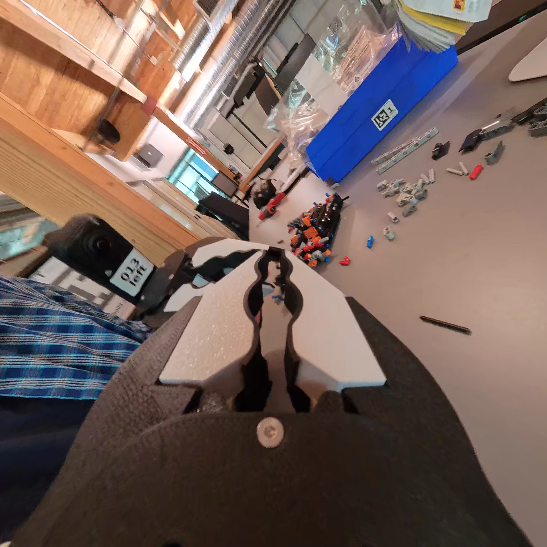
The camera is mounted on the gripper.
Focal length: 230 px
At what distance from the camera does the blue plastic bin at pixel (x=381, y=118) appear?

42.8 cm

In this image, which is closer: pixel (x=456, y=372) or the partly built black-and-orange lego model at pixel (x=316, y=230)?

pixel (x=456, y=372)

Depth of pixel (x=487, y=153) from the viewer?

22.5 cm

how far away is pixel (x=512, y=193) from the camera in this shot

18.2 cm

